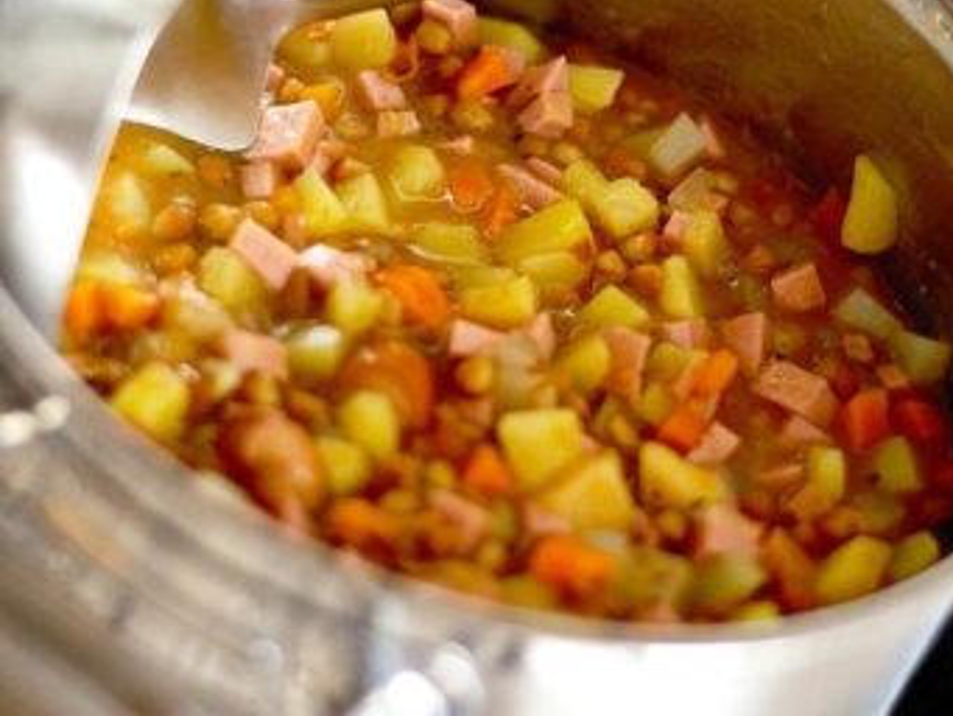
- From where this photo was taken, how far away is the diced carrot located at (x=571, y=563)?
a. 0.673 m
b. 0.395 m
- a
- So how far is the diced potato located at (x=870, y=211) from the diced ham cube located at (x=797, y=392)?
a. 0.129 m
b. 0.064 m
- b
- the depth at the diced potato located at (x=870, y=211)?
a. 1.598 m
b. 0.795 m
- b
